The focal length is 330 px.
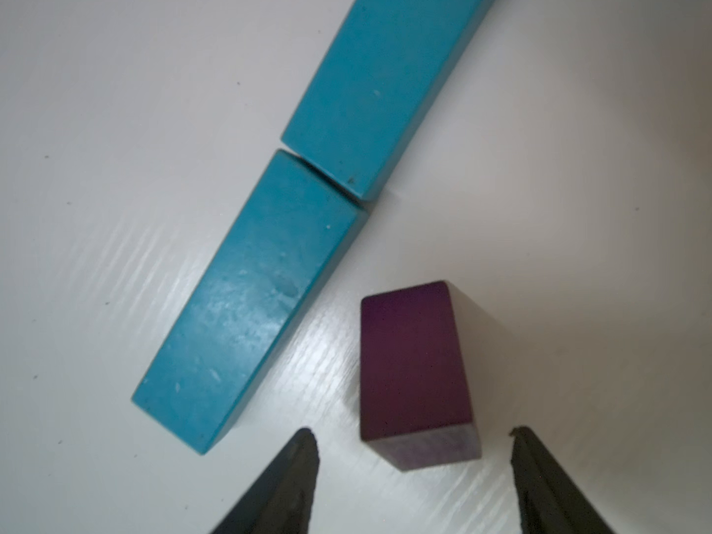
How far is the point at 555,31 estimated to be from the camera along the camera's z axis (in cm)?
9.0

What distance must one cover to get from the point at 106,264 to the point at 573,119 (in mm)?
161

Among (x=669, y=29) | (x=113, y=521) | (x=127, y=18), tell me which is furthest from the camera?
(x=113, y=521)

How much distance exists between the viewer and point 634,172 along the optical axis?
90mm

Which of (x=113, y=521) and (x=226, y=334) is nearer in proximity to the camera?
(x=226, y=334)

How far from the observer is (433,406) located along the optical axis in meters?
0.083

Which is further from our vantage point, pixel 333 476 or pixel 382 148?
pixel 333 476

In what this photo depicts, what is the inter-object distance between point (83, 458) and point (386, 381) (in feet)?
0.403

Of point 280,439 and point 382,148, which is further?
point 280,439

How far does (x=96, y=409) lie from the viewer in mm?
137

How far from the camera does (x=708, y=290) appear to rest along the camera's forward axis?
0.089 meters

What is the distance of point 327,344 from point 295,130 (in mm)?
65

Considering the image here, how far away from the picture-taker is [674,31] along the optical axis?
0.273 feet

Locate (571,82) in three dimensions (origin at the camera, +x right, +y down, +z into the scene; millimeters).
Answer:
(66, -53, 91)

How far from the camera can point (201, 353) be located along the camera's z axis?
4.47 inches

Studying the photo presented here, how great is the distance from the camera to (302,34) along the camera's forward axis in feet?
0.350

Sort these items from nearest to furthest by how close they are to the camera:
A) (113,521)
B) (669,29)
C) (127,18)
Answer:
(669,29) < (127,18) < (113,521)

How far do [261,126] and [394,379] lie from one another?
0.085m

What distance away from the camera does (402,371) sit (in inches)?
3.60

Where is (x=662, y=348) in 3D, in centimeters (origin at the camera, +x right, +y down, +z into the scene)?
(10.0, 2.5, 9.4)

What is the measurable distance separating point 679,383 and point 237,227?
14.9cm

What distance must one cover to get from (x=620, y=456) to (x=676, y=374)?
0.105 feet

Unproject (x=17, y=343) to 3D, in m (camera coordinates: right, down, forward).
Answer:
(-0.119, 0.025, 0.140)
